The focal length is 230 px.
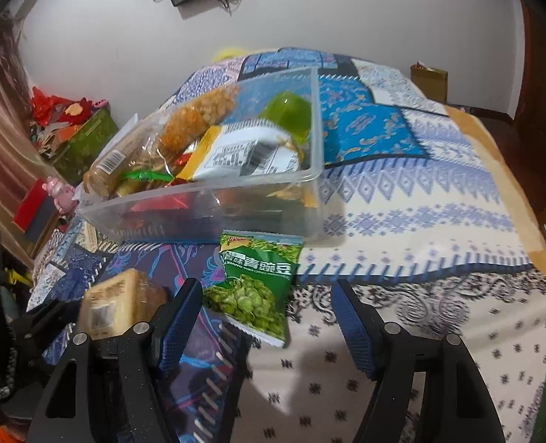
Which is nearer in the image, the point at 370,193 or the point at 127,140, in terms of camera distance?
the point at 370,193

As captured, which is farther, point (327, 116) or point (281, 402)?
point (327, 116)

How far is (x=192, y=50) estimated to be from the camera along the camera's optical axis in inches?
38.61

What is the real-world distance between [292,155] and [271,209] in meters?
0.035

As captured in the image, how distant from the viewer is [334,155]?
0.211 m

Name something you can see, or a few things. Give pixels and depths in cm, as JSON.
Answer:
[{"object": "patterned cloth", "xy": [419, 211], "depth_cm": 14.5}, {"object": "green tin", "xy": [84, 145], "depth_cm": 104.4}, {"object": "green pea packet", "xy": [257, 285], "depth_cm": 12.2}]

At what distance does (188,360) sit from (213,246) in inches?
3.62

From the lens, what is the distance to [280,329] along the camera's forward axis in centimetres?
11.2

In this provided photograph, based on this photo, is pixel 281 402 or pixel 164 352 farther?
pixel 281 402

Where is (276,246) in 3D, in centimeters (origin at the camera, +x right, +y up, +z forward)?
(0.2, -1.7, 15.0)

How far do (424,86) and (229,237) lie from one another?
1.233 meters

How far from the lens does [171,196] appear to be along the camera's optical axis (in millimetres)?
134

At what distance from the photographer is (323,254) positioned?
152 millimetres

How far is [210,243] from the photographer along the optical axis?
18.4 cm

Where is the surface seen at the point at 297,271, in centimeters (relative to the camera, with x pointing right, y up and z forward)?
(1.6, -3.3, 14.9)

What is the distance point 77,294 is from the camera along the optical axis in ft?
0.658

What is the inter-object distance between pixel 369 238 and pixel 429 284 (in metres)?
0.055

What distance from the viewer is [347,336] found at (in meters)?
0.084
